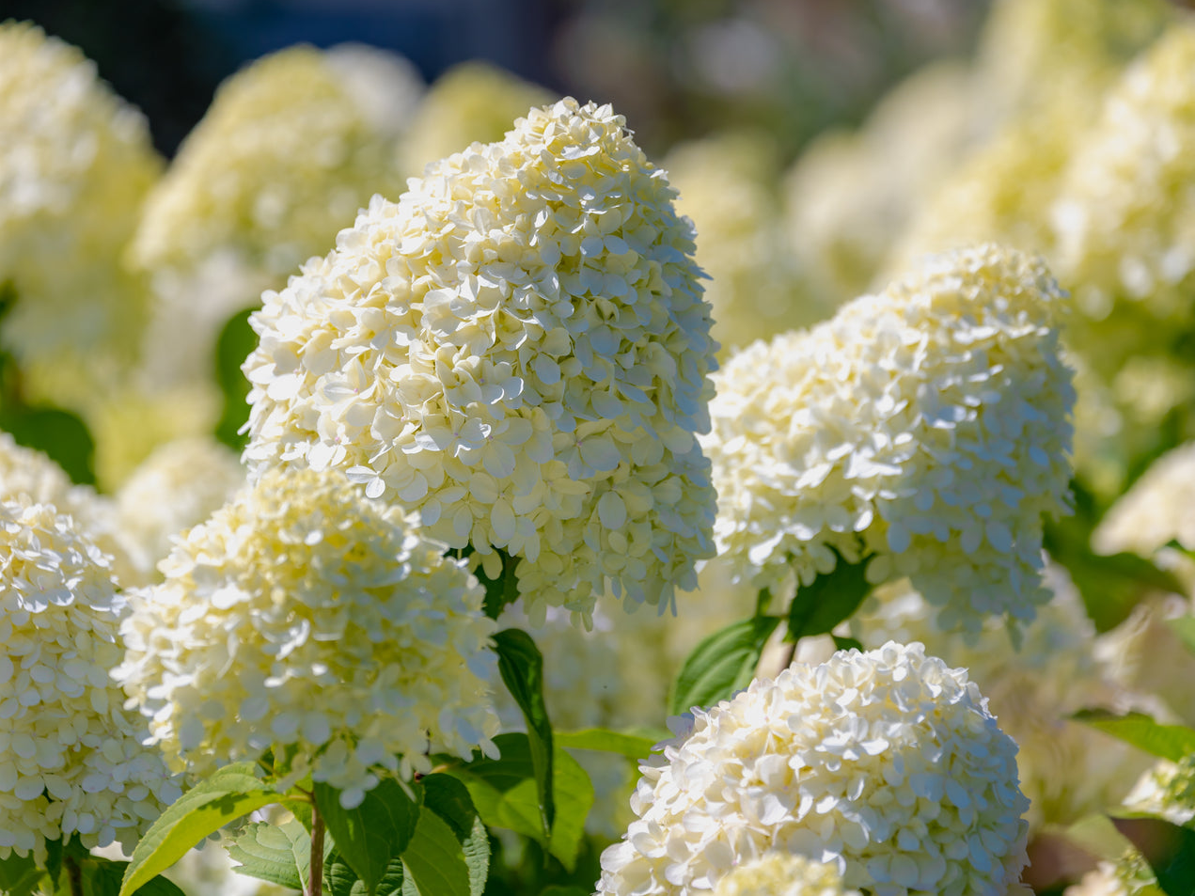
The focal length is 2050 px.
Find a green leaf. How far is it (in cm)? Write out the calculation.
Pixel: (530, 704)
Opposite edges: (511, 628), (553, 826)
Apparent span = sqrt((553 - 511)^2 + (826 - 628)^2) = 202 px
Real span: about 7.5 cm
Distance = focal length * real span / apparent span = 2050 * 7.5 / 202 = 76.1 cm
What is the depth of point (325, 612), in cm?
66.2
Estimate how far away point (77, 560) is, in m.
0.768
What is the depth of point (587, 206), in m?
0.741
